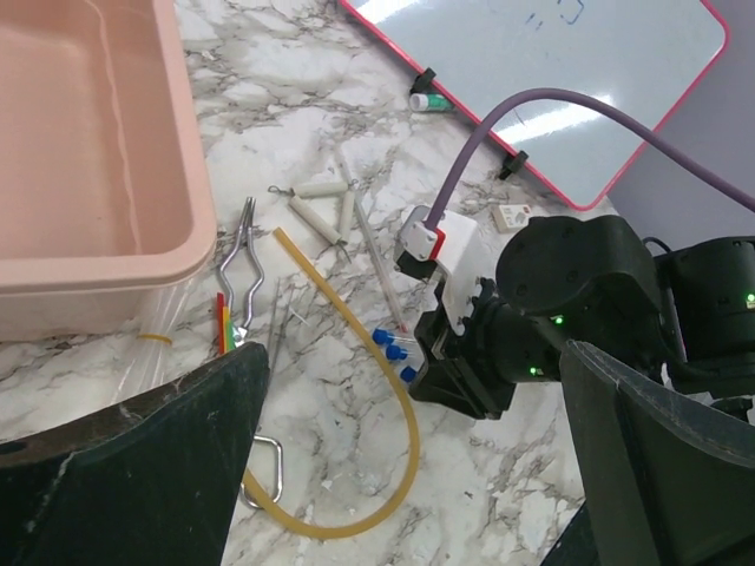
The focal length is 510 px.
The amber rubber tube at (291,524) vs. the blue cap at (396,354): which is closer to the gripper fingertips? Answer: The amber rubber tube
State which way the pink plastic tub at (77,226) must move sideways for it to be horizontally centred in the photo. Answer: Right
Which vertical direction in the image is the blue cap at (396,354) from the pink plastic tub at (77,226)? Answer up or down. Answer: Down
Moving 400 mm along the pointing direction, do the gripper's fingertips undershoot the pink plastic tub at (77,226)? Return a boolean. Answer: False
